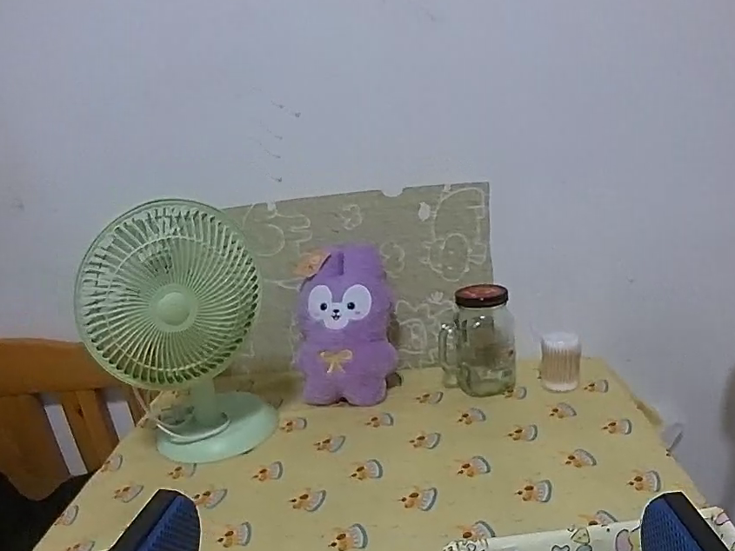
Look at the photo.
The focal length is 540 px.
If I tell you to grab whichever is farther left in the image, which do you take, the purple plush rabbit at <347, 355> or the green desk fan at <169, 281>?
the green desk fan
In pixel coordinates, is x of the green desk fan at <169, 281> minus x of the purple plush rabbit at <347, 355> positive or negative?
negative
